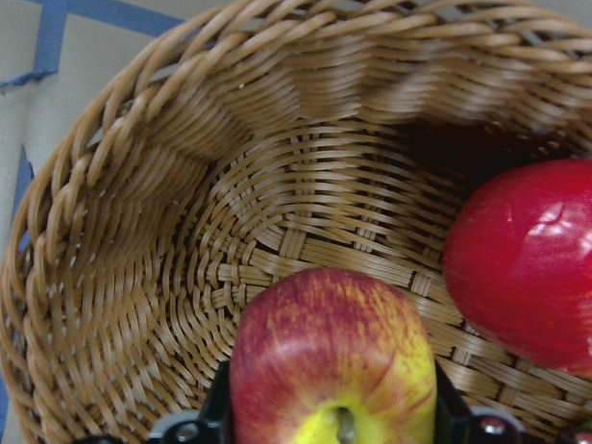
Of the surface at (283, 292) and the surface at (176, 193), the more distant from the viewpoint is the surface at (176, 193).
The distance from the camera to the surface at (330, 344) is 128 mm.
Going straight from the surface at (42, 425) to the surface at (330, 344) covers 104 mm.
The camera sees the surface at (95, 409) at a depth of 171 mm.
